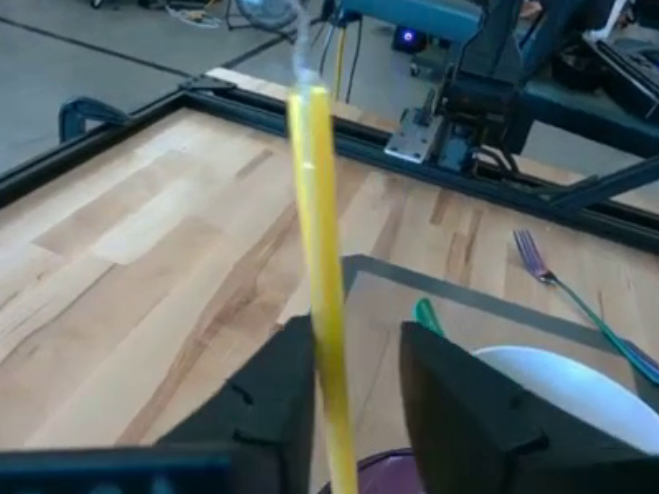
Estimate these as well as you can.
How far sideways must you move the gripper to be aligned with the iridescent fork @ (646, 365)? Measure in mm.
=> About 269 millimetres right.
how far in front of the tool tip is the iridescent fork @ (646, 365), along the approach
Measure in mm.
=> 292 millimetres more.
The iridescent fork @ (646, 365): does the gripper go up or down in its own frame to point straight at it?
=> You'd move down.
